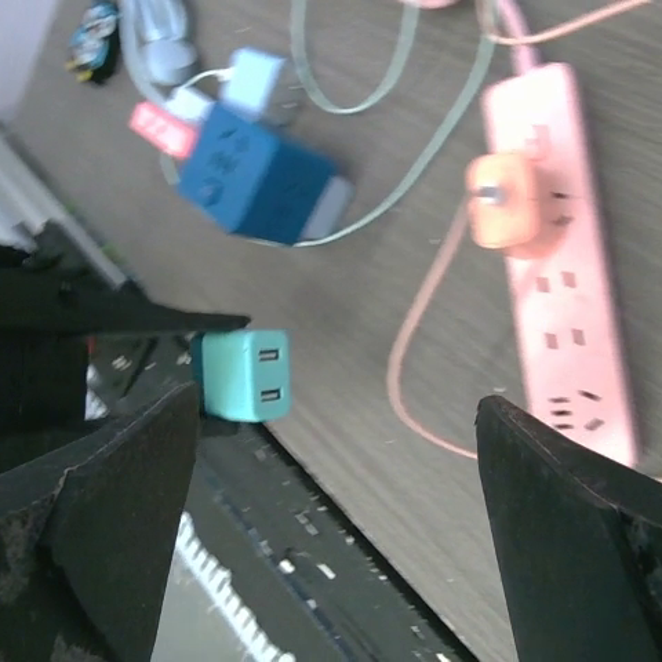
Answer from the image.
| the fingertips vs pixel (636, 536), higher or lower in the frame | higher |
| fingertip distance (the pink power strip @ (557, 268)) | 18 cm |
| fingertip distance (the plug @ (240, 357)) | 12 cm |
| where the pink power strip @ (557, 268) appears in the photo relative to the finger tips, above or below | above |
